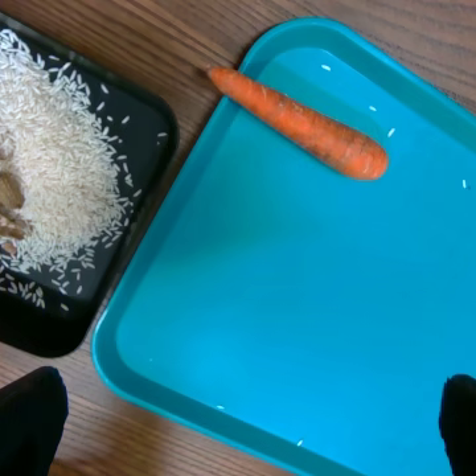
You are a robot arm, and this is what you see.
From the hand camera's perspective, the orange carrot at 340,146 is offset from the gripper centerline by 0.006 m up.
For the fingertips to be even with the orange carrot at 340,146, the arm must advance 0.198 m.
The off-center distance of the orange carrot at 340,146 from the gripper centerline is 0.054 m right.
